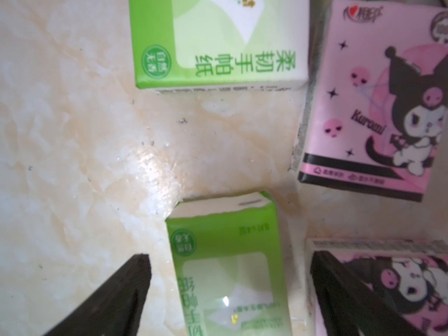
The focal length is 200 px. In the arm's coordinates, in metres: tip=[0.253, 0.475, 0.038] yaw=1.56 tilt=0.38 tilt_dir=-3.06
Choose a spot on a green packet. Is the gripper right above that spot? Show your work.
Green packet: pixel (228, 276)
Where the gripper would land: (227, 270)
Gap right in the picture ≈ 0.001 m
Gap up in the picture ≈ 0.000 m
Picture right, in the arm's axes = (cos(yaw), sin(yaw)) = (cos(1.56), sin(1.56)) = (0.011, 1.000)
Picture up, in the arm's axes = (-sin(yaw), cos(yaw)) = (-1.000, 0.011)
Move = gap right · picture right + gap up · picture up = 0.001 · (0.011, 1.000) + 0.000 · (-1.000, 0.011) = (0.000, 0.001) m
New position = tip + move = (0.253, 0.475) + (0.000, 0.001) = (0.253, 0.476) m
Length of the move = √(0.000² + 0.001²) = 0.001 m
Lined up (within 0.02 m)? 0.001 < 0.02, so yes
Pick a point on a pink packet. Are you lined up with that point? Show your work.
Pink packet: pixel (403, 282)
Where the gripper would land: (227, 270)
Gap right in the picture ≈ 0.083 m
Gap up in the picture ≈ -0.003 m
Picture right, in the arm's axes = (cos(yaw), sin(yaw)) = (cos(1.56), sin(1.56)) = (0.011, 1.000)
Picture up, in the arm's axes = (-sin(yaw), cos(yaw)) = (-1.000, 0.011)
Move = gap right · picture right + gap up · picture up = 0.083 · (0.011, 1.000) + (-0.003) · (-1.000, 0.011) = (0.004, 0.083) m
New position = tip + move = (0.253, 0.475) + (0.004, 0.083) = (0.257, 0.558) m
Length of the move = √(0.004² + 0.083²) = 0.083 m
Lined up (within 0.02 m)? 0.083 ≥ 0.02, so no
